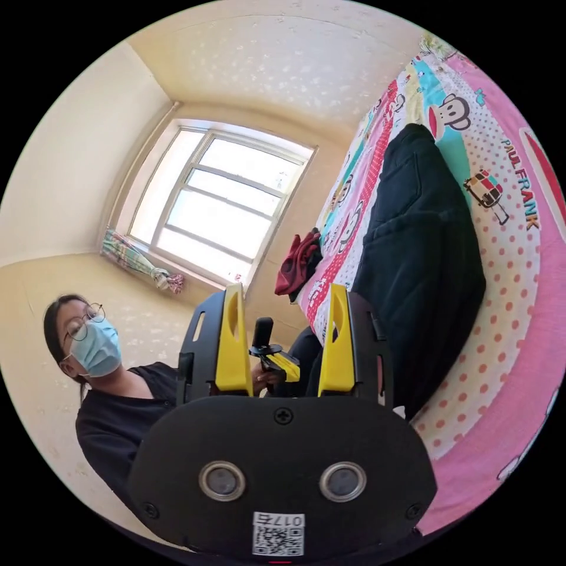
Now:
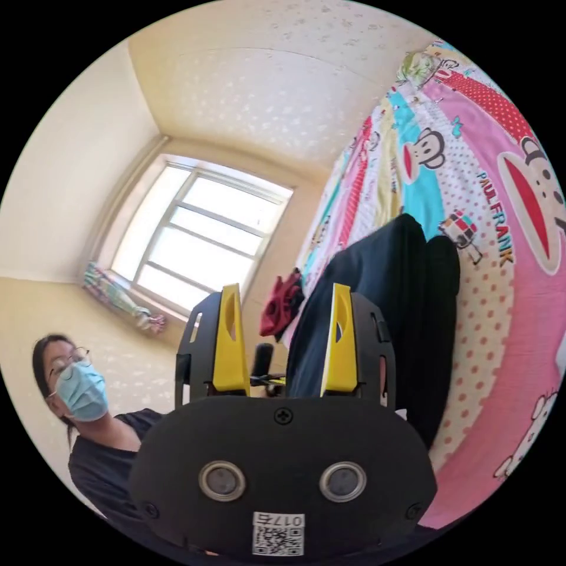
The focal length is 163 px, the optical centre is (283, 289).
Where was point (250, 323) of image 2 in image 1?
[266, 283]
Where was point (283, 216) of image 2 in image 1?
[304, 176]
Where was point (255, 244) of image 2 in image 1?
[273, 205]
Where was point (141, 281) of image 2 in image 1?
[159, 244]
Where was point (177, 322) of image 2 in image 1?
[195, 282]
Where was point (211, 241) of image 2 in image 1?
[229, 201]
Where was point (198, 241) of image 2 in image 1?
[216, 202]
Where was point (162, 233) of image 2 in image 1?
[179, 196]
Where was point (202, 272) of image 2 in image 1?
[220, 232]
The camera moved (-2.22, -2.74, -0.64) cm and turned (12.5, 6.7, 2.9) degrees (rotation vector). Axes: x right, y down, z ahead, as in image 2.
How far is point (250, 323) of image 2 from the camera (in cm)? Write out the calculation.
Same point in image 1: (266, 283)
Lens distortion: small
Without the rotation = (266, 283) rotated by (-12.5, -6.7, -2.9) degrees = (247, 321)
Parallax in x = 247 - 250 = -3 px, too small to triangulate
Depth ≈ 152.7 cm
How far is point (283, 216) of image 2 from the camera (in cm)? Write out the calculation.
Same point in image 1: (304, 176)
Lens distortion: too large to triangulate
Depth ≈ 155.8 cm
